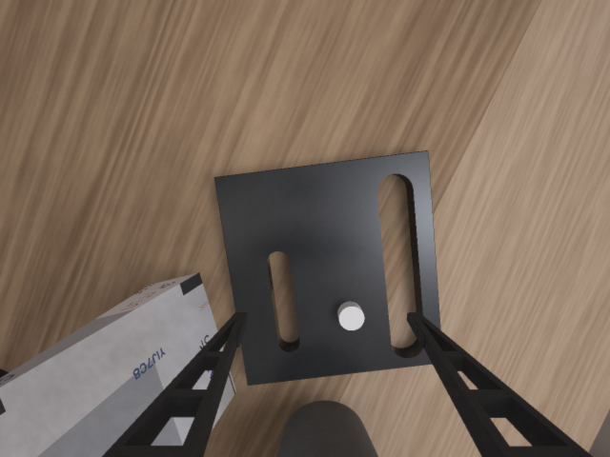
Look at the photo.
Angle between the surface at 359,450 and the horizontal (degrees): 81
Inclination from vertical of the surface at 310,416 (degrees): 9
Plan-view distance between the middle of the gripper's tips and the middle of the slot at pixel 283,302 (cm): 3.1
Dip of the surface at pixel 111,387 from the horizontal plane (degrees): 76
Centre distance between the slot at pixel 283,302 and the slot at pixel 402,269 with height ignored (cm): 8.2
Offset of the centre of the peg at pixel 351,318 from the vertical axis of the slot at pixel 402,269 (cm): 4.6
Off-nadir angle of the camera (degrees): 7
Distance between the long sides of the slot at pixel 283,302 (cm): 1.5
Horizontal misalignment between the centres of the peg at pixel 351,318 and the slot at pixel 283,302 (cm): 4.5
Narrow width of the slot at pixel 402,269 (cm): 2.3
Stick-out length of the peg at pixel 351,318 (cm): 0.9
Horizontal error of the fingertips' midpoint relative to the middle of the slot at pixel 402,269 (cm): 5.5
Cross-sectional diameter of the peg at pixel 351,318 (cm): 1.6
